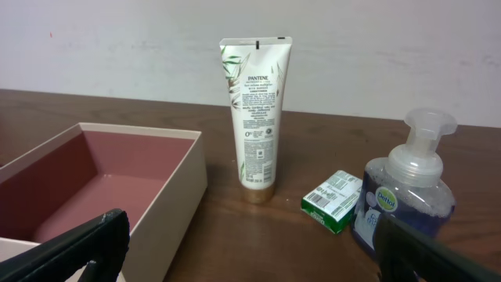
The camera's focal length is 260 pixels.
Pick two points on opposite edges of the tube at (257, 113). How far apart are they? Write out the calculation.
True size ≈ 20.7 cm
Endpoints: (255, 38), (260, 202)
Size in pixels = √((260 − 255)² + (202 − 38)²) = 164 px
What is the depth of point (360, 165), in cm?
42.2
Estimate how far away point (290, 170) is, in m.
0.41
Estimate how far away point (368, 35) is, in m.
0.49
